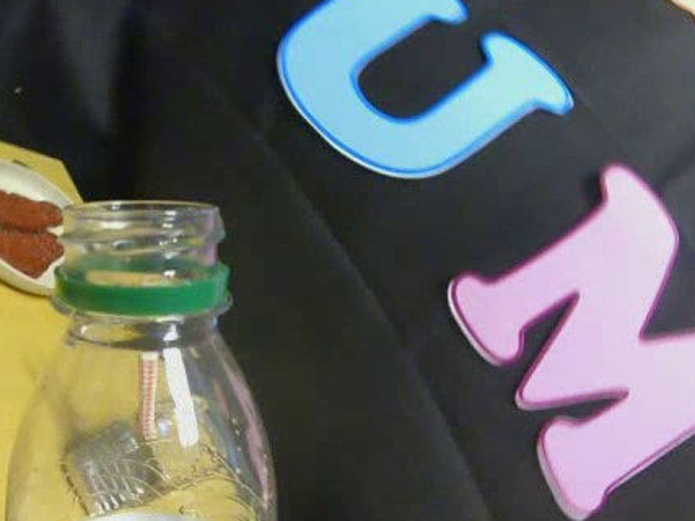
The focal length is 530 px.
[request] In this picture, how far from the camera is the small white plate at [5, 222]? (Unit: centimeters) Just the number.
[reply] 49.1
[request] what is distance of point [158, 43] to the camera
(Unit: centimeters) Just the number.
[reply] 73.8
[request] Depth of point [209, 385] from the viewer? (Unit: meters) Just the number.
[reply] 0.094
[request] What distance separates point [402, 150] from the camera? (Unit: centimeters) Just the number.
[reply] 62.6
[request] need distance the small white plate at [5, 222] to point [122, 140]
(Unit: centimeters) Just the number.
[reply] 30.8
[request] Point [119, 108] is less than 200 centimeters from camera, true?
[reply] yes
